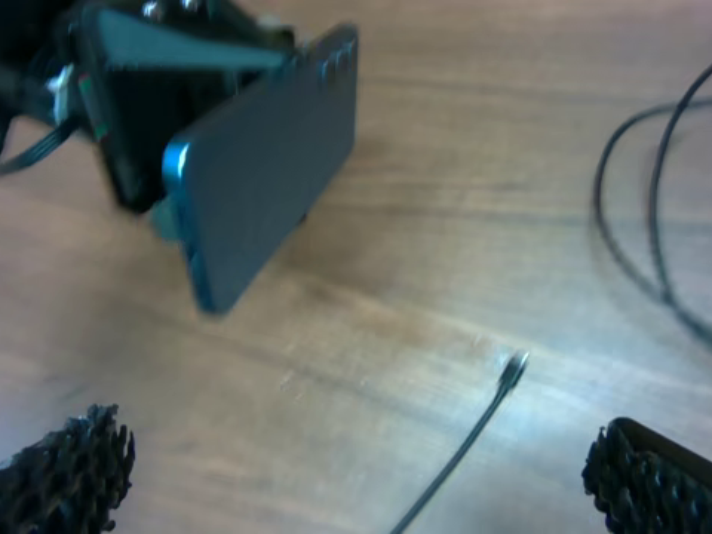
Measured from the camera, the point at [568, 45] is four hundred fourteen millimetres away.
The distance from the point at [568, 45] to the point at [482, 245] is two hundred one millimetres.
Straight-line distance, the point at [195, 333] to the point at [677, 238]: three hundred ninety-six millimetres.
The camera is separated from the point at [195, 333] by four hundred thirty-seven millimetres.
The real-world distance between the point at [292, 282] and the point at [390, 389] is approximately one hundred twenty-seven millimetres.
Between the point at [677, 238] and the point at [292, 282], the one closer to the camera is the point at [677, 238].
